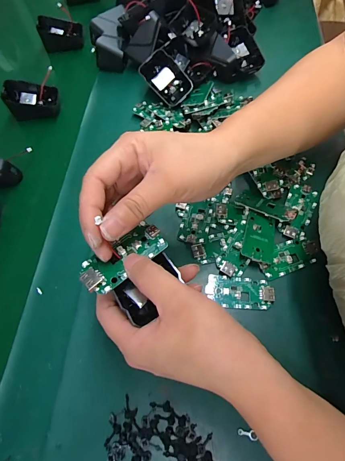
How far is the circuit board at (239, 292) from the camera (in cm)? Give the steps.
Edge pixels: (204, 289), (275, 297)
Physical span: about 6.8 cm
Span in pixels = sqrt((275 - 204)^2 + (297 - 289)^2) = 71 px
Focal length: about 290 px
Distance from the camera = focal length * physical span / span in pixels = 290 * 6.8 / 71 = 27.8 cm
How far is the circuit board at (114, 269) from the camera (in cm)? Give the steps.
Edge pixels: (84, 285), (161, 234)
Physical span: about 6.5 cm
Span in pixels = sqrt((161 - 84)^2 + (285 - 234)^2) = 92 px
Distance from the camera = focal length * physical span / span in pixels = 290 * 6.5 / 92 = 20.5 cm
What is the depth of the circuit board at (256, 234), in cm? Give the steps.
Edge pixels: (258, 213), (258, 262)
Physical span: about 5.1 cm
Span in pixels = 262 - 213 = 49 px
Distance from the camera = focal length * physical span / span in pixels = 290 * 5.1 / 49 = 30.2 cm
